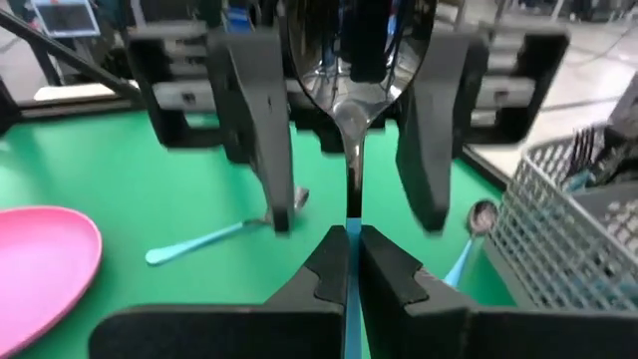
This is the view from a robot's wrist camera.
Give the depth of the monitor at 65,15 relative to the camera. Give it in inches. Return JSON.
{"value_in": 78.4}
Give the depth of point 203,271 relative to the camera. Give it in inches. Return JSON.
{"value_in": 13.7}
Give the depth of point 528,199 relative to the camera. Give it in inches. Return JSON.
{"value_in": 12.1}
